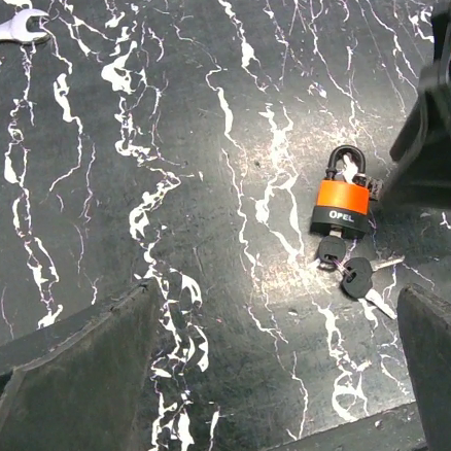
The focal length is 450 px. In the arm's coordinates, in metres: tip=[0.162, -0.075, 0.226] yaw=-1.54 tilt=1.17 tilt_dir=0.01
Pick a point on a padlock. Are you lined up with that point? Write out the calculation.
Padlock: at (344, 197)
Spot straight below the gripper: (271, 339)
Error right in the picture ≈ 0.058 m
Error up in the picture ≈ 0.112 m
Picture right, in the arm's axes = (cos(yaw), sin(yaw)) = (cos(-1.54), sin(-1.54)) = (0.031, -1.000)
Picture up, in the arm's axes = (-sin(yaw), cos(yaw)) = (1.000, 0.031)
Move = error right × picture right + error up × picture up = 0.058 × (0.031, -1.000) + 0.112 × (1.000, 0.031) = (0.114, -0.055) m
Goal = tip + move = (0.162, -0.075) + (0.114, -0.055) = (0.276, -0.130) m
Length of the move = √(0.114² + (-0.055)²) = 0.127 m
Lined up (within 0.02 m)? 0.127 ≥ 0.02, so no
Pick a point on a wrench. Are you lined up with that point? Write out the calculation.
Wrench: at (10, 32)
Spot straight below the gripper: (271, 339)
Error right in the picture ≈ -0.253 m
Error up in the picture ≈ 0.286 m
Picture right, in the arm's axes = (cos(yaw), sin(yaw)) = (cos(-1.54), sin(-1.54)) = (0.031, -1.000)
Picture up, in the arm's axes = (-sin(yaw), cos(yaw)) = (1.000, 0.031)
Move = error right × picture right + error up × picture up = -0.253 × (0.031, -1.000) + 0.286 × (1.000, 0.031) = (0.278, 0.262) m
Goal = tip + move = (0.162, -0.075) + (0.278, 0.262) = (0.440, 0.187) m
Length of the move = √(0.278² + 0.262²) = 0.382 m
Lined up (within 0.02 m)? 0.382 ≥ 0.02, so no
